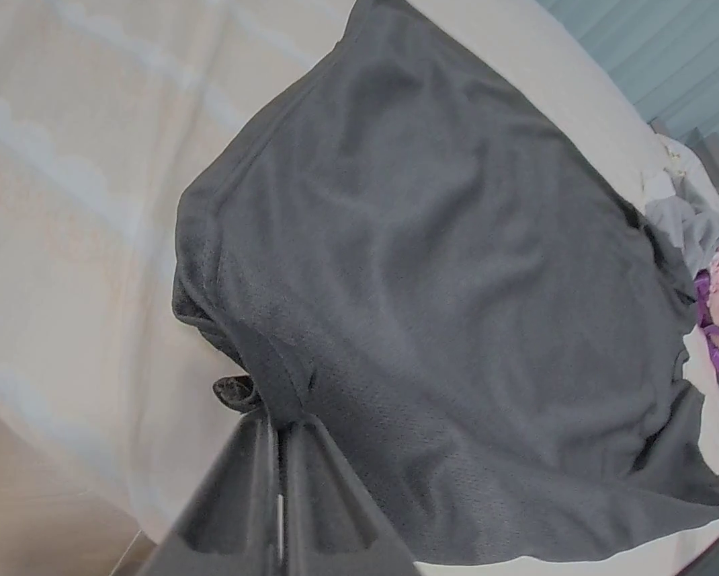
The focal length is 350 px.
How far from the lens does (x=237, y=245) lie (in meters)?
0.13

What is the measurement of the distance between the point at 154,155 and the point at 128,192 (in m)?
0.02

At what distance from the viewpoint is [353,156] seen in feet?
0.57

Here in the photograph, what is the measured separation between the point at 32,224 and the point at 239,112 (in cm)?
10.4

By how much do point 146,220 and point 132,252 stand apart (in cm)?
1.4

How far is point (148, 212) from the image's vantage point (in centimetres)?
11.2

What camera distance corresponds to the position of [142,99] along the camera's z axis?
120 mm

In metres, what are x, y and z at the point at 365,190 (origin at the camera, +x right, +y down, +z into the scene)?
(0.004, -0.048, 0.170)

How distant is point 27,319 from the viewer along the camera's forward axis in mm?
84

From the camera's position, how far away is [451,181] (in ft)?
0.69

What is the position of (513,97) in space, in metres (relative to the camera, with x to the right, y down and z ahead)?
(0.161, -0.182, 0.312)

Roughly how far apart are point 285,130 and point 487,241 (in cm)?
13.6

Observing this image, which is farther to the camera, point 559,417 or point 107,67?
point 559,417

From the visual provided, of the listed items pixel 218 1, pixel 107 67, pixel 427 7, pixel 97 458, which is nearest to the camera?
pixel 97 458

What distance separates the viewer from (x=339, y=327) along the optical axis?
0.14 m

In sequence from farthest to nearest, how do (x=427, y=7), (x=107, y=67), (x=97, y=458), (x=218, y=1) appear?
(x=427, y=7) > (x=218, y=1) > (x=107, y=67) > (x=97, y=458)

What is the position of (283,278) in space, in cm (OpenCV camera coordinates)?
(-2.9, -0.4, 13.3)

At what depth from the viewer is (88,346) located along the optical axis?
94 millimetres

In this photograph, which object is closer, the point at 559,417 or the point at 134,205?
the point at 134,205

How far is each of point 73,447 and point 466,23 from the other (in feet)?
1.70

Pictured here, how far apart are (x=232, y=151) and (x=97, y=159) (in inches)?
2.26

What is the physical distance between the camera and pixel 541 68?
453 mm

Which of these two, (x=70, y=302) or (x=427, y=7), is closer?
(x=70, y=302)
